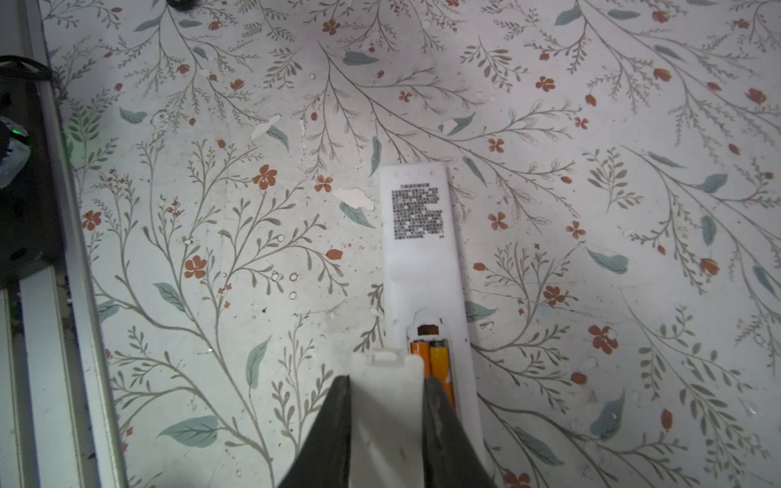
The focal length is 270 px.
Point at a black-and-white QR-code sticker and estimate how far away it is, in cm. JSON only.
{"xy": [418, 214], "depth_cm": 18.0}
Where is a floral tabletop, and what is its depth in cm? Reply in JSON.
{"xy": [592, 296], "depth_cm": 18.0}
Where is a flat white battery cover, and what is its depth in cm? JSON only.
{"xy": [387, 422], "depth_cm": 8.7}
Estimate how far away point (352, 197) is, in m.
0.207
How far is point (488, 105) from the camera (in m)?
0.234
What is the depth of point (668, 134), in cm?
22.2
